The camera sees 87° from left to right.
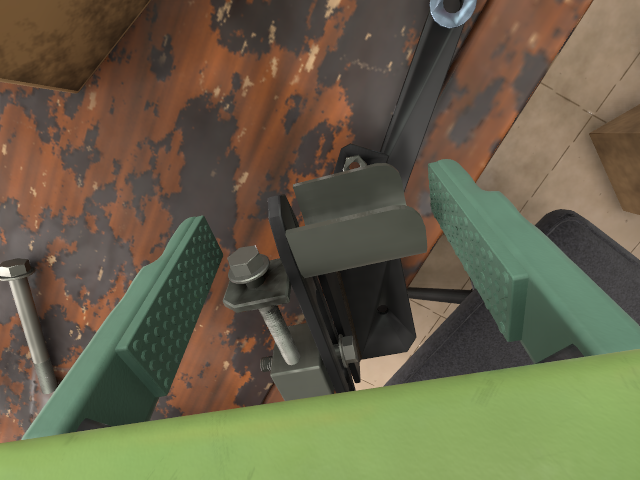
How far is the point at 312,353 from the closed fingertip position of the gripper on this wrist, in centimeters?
7.1

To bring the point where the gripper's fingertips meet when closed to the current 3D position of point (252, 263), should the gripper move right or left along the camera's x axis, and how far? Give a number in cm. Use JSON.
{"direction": "left", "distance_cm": 2.4}

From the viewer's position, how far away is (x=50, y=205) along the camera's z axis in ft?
0.736

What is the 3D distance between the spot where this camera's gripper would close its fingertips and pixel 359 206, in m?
0.027

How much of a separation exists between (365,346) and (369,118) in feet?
0.484

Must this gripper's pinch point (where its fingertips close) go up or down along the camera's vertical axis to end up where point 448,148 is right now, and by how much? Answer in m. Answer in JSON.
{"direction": "up", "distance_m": 0.040}

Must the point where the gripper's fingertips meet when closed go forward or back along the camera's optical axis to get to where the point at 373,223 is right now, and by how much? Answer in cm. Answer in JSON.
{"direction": "back", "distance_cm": 2.5}

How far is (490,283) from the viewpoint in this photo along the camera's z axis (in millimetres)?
88

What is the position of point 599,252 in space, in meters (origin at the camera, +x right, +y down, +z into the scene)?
(0.408, 0.018, 0.497)

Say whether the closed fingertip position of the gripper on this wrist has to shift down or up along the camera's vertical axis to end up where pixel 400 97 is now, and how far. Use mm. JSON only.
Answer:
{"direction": "up", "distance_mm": 65}

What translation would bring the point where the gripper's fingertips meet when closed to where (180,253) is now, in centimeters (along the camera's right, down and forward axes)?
(-4.8, 1.7, -2.5)

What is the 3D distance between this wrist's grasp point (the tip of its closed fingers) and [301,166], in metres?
0.068

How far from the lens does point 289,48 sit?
187 millimetres

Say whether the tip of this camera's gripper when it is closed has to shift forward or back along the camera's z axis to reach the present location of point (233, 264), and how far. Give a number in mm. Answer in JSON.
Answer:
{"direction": "back", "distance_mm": 18}

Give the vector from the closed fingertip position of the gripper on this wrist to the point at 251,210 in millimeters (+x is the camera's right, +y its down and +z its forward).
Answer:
(-42, -6, 70)

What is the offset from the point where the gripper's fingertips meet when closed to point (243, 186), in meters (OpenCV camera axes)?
(-0.046, -0.021, 0.066)

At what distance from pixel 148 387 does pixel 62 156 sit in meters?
0.190

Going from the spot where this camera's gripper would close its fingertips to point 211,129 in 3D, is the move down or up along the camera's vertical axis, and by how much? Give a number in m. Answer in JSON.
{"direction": "up", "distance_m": 0.053}

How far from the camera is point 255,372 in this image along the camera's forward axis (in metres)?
0.251

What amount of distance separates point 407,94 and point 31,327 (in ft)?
0.964
